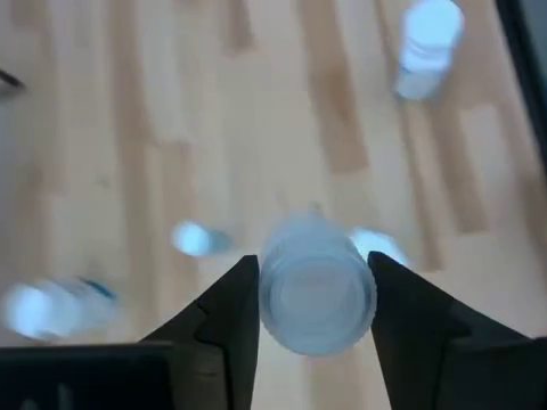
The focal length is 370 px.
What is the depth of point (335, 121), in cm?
35.5
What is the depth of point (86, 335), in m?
0.382
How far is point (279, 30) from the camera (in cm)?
38.1
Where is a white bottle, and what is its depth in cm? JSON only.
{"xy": [434, 17], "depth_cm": 26.3}
